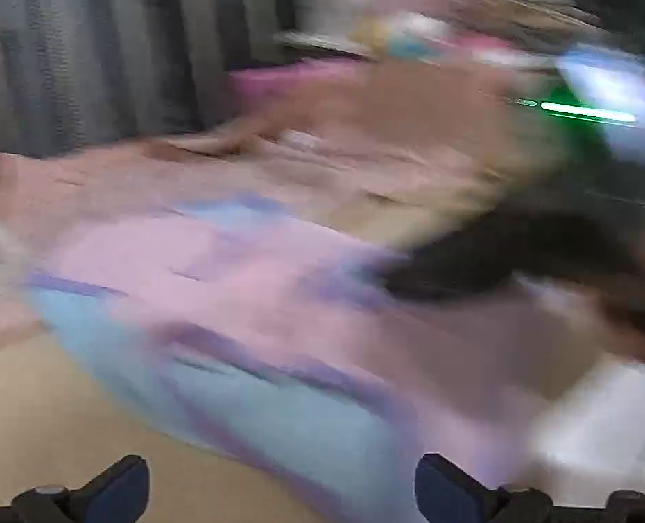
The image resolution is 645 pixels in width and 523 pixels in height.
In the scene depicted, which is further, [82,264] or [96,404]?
[82,264]

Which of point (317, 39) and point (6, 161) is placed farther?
point (317, 39)

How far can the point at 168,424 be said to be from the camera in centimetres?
26.0

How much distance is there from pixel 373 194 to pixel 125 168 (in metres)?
0.517

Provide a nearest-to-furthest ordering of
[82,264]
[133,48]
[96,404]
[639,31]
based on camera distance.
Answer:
[96,404], [82,264], [639,31], [133,48]

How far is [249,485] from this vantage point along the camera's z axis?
8.53 inches

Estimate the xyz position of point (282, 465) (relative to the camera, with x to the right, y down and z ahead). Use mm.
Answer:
(-18, 93, 225)

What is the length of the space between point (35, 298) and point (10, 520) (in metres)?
0.410

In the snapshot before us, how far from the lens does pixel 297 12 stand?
1041mm

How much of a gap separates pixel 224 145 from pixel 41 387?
581mm

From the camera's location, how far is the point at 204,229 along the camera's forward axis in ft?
1.731

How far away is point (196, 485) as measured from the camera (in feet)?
0.714

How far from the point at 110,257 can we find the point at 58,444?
0.907 ft

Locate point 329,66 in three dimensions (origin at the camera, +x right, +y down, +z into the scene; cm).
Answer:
(1.5, -30.8, 77.9)

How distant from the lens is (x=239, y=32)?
0.991 m

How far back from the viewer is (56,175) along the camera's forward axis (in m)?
0.809

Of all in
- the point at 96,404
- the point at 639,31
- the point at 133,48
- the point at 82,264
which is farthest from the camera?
the point at 133,48

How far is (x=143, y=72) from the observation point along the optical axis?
3.132ft

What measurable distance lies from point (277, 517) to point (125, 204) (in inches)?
22.73

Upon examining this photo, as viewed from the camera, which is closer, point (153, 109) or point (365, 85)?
point (365, 85)

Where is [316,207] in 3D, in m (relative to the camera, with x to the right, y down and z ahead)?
(-0.006, -0.056, 0.539)

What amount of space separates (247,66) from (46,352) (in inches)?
32.50

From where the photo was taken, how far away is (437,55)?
2.068 ft
